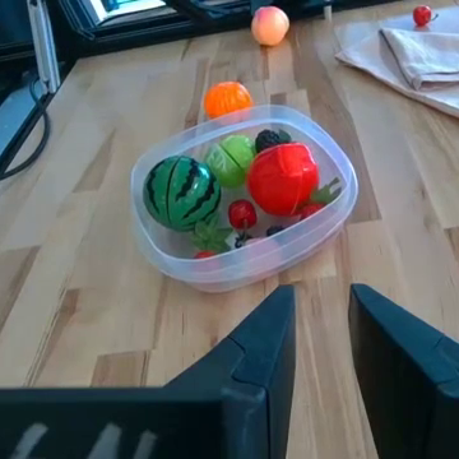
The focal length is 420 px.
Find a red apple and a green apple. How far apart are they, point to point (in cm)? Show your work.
Red apple: pixel (283, 176), depth ~ 30.4 cm
Green apple: pixel (232, 160), depth ~ 32.7 cm
Gap in the image plane ~ 4.4 cm
Depth gap = 32.7 - 30.4 = 2.3 cm
Total distance = sqrt(gap in the image plane**2 + depth gap**2) = sqrt(4.4**2 + 2.3**2) = 5.0 cm
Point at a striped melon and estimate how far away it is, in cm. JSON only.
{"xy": [182, 189], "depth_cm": 30.3}
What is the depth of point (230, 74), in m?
0.545
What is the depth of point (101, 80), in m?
0.592
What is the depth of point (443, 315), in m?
0.267
